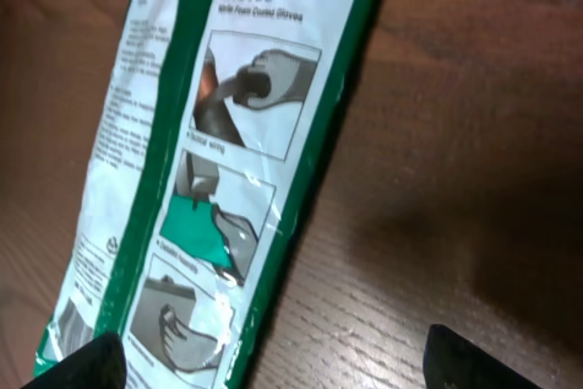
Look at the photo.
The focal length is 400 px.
If the barcode at x=76, y=331 started tipping sideways toward the package at x=225, y=91, which side of the barcode at x=76, y=331, right or left as the camera sees it, would need a brace? Return JSON. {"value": "right"}
Suppose the package at x=225, y=91 and the barcode at x=76, y=331 trade spots. Would the package at x=225, y=91 then be the one farther right in the image? Return JSON. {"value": "no"}
Measuring in pixels up from the bottom edge of the photo, is the package at x=225, y=91 at a lesser height than the barcode at x=76, y=331? Return JSON. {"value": "no"}
